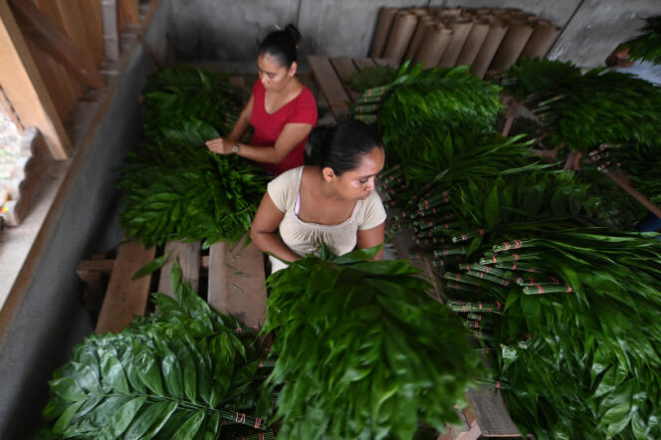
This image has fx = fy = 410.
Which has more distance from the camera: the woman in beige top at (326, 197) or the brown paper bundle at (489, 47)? It would be the brown paper bundle.
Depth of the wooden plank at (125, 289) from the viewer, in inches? Maybe 61.1 in.
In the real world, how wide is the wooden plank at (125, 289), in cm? It's about 15.6 cm across.
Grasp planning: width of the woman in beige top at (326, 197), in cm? I'd estimate 40.4 cm.
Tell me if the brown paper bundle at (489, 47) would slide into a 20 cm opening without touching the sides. Yes.
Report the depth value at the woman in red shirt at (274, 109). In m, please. 1.742 m.
